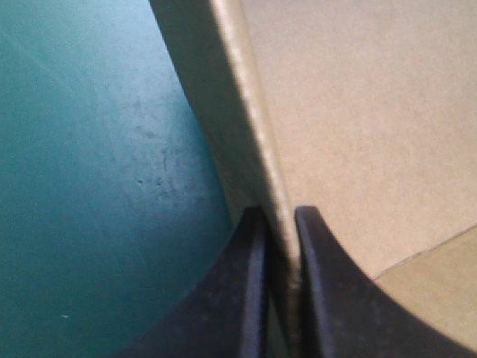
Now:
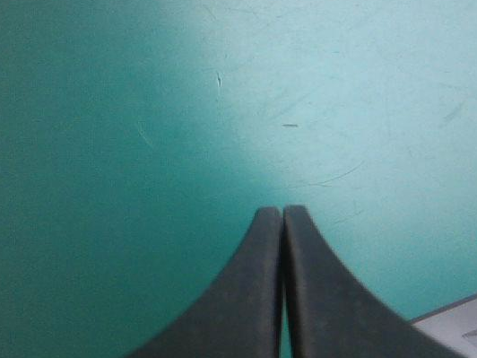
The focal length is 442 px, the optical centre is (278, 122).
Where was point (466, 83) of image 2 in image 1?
out of view
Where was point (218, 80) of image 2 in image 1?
out of view
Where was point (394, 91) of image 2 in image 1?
out of view
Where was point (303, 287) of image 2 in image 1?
on the gripper
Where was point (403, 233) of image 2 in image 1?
out of view
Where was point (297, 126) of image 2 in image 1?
out of view
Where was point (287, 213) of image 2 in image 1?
on the gripper
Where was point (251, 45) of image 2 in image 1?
out of view
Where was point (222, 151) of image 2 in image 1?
out of view
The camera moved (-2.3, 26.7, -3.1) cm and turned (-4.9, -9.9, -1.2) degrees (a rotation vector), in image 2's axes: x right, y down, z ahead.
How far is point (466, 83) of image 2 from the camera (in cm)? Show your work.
Same point in image 1: out of view, so can't triangulate
Depth ~ 27.2 cm
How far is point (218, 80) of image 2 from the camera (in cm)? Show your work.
Same point in image 1: out of view, so can't triangulate
Depth ~ 26.6 cm
